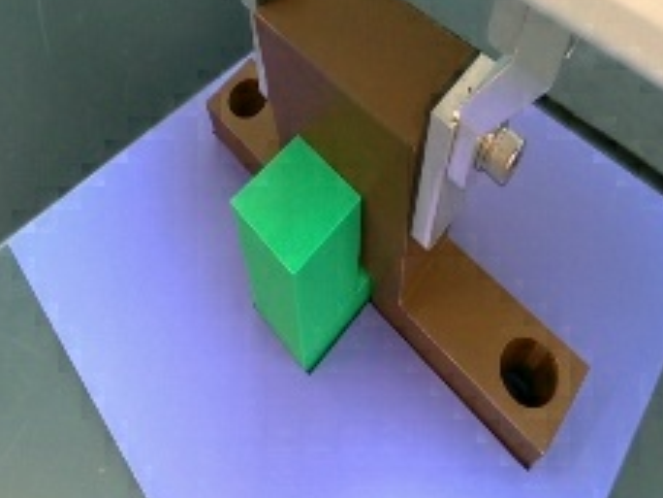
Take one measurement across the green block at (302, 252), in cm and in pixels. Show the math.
Actual size ≈ 6.2 cm
Opposite edges: (240, 190), (359, 309)
Size in pixels = √((359 − 240)² + (309 − 190)²) = 168 px
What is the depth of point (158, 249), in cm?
20.0
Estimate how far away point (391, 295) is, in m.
0.168
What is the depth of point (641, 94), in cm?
28.9
